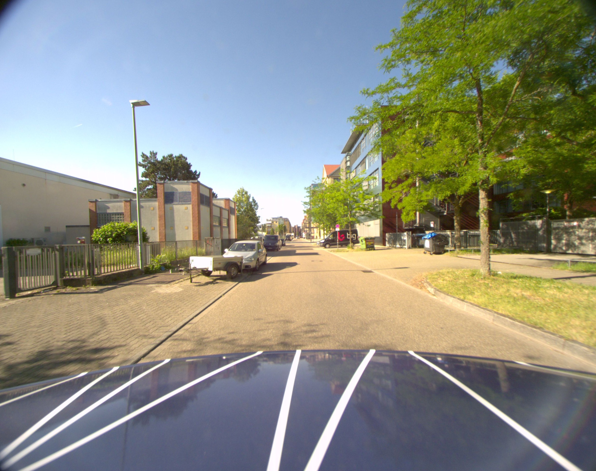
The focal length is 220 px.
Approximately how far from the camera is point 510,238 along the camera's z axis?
16412mm

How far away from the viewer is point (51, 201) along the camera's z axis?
2090 cm

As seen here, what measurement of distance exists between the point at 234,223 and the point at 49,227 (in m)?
16.9

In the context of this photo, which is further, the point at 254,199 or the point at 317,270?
the point at 254,199

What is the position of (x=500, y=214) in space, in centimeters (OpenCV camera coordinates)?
(2976, -309, 3204)

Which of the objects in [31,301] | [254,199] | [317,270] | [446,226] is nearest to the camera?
[31,301]

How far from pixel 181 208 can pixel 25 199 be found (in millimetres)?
13878

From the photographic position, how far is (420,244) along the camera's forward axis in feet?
70.0

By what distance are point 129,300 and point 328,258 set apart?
12751 mm

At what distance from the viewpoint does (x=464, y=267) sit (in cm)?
1027

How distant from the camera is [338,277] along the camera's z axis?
8910 millimetres

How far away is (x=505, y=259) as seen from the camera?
1250 centimetres

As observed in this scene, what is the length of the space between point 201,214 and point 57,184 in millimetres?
15714

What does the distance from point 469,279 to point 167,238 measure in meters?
19.5

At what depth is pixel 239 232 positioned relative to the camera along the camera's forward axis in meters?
34.0

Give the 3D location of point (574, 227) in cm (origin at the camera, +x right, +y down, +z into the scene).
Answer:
(1616, -46, 1266)

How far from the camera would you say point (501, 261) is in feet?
38.5

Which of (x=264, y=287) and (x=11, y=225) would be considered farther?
(x=11, y=225)

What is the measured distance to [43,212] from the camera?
20.1 metres

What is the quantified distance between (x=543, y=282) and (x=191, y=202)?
2012cm

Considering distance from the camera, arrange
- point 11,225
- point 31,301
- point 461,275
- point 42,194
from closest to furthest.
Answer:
point 31,301
point 461,275
point 11,225
point 42,194

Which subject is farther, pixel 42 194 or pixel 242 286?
pixel 42 194

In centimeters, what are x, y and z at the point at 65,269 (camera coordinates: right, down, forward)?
(-738, 107, 695)
